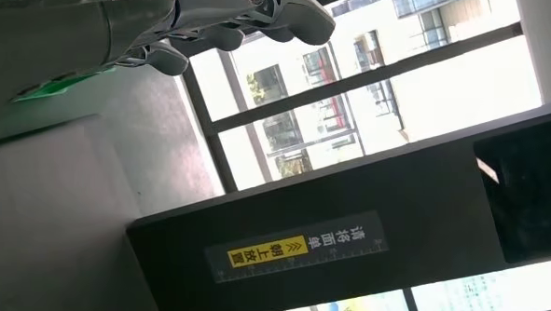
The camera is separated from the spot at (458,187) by 433mm.
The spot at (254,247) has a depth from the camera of 485mm.
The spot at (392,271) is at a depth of 463mm.
